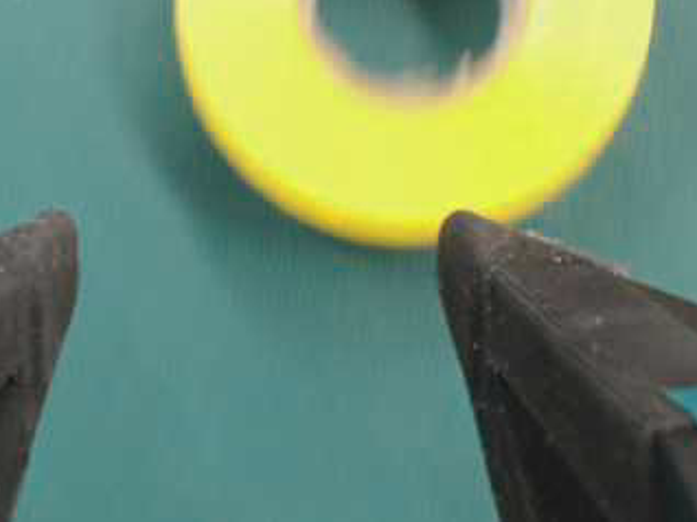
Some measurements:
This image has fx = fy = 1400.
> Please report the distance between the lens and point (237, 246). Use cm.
23.4 cm
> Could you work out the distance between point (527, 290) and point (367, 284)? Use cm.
10.4 cm
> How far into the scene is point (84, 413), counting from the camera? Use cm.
23.2 cm
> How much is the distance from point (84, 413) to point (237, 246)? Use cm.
3.8 cm
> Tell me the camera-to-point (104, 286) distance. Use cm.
23.3 cm
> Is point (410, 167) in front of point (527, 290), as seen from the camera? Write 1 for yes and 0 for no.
0
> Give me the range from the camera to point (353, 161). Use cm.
21.4 cm
